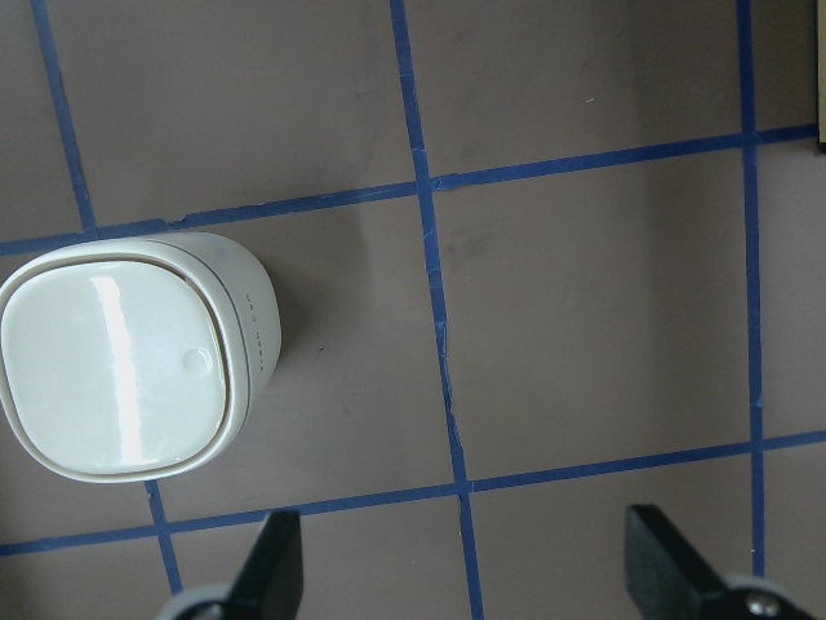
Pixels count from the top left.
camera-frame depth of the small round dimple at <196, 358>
312 mm
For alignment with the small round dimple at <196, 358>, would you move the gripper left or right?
left
